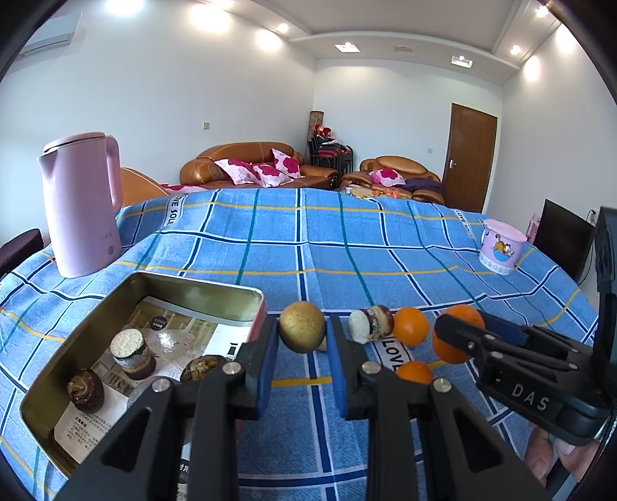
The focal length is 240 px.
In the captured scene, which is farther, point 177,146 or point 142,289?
point 177,146

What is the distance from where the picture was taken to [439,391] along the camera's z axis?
61 millimetres

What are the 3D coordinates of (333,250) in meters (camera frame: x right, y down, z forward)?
(0.050, -0.021, 0.363)

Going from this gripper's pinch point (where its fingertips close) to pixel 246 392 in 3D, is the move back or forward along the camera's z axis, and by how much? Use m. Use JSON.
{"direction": "back", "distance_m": 0.060}

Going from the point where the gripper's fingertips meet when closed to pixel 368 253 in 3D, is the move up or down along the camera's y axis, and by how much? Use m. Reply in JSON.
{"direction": "up", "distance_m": 0.051}

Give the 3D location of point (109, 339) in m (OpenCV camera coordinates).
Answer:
(-0.183, 0.072, 0.160)

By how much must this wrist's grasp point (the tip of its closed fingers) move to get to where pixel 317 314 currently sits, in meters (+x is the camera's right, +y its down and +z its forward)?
(0.008, -0.009, -0.013)

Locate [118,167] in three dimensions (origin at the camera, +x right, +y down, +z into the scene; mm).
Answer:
(-359, -189, 328)

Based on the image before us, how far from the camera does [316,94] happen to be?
3.752 m

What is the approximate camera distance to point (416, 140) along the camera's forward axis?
3.344 metres

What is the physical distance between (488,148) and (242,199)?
14.748 feet

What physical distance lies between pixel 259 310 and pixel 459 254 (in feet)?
1.335

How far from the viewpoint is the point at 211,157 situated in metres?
2.229

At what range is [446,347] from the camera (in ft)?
0.449

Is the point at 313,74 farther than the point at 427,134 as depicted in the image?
Yes

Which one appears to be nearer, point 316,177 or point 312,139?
point 316,177

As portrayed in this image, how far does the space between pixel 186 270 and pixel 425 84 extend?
15.308ft

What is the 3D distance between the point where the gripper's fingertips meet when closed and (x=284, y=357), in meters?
0.075

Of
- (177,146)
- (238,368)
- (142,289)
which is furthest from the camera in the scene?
(177,146)

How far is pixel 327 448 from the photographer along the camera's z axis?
11.9 cm

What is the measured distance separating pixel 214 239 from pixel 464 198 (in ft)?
14.424

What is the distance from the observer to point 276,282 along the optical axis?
0.935 ft

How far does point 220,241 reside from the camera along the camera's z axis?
35.3cm

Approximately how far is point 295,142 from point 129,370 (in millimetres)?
4289

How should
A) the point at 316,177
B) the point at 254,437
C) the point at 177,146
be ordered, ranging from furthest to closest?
the point at 316,177 → the point at 177,146 → the point at 254,437

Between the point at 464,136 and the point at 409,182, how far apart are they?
62.78 inches

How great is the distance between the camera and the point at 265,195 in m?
0.420
